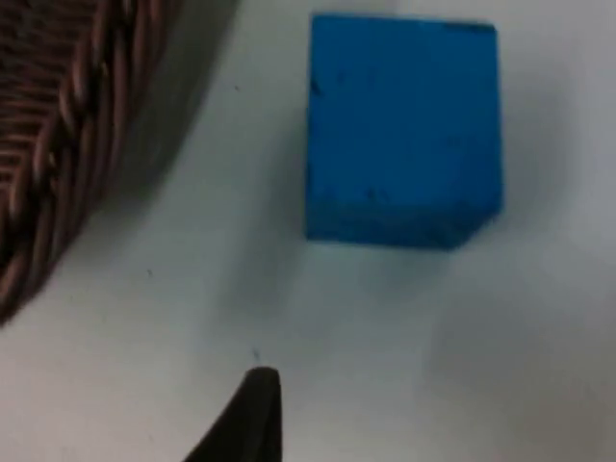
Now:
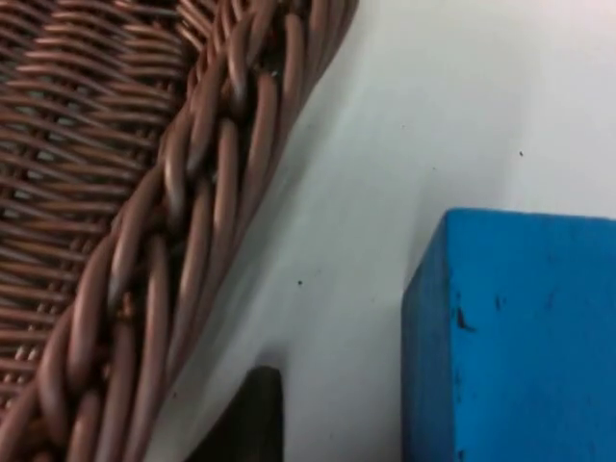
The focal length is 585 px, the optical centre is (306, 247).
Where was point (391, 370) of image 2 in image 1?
[302, 149]
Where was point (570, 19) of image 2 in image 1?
out of view
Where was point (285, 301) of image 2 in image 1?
[227, 103]
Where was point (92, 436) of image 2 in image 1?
[89, 140]
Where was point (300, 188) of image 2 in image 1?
[237, 15]
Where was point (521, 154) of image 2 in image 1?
out of view
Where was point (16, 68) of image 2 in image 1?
out of view
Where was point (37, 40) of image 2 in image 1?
out of view
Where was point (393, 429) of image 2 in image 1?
[302, 188]
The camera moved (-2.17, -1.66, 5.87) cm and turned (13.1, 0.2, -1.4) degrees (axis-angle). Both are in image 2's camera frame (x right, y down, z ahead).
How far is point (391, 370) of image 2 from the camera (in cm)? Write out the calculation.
Match in image 1: (302, 149)
Lens distortion: small
Without the rotation = (302, 149) rotated by (-13.1, -0.2, 1.4) degrees = (301, 284)
Shift in x = 301 - 391 = -90 px
Pixels from centre = 301 - 306 = -5 px
Depth = (focal length * move right - pixels from centre * move ahead) / shift = (585 * (-2.17) - (-5) * 5.87) / (-90) = (-1269.45 - (-29.35)) / (-90) = -1240.1 / (-90) = 13.8 cm
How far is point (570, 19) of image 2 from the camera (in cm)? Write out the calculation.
Match in image 1: out of view, so can't triangulate
Depth by eye: about 18.6 cm
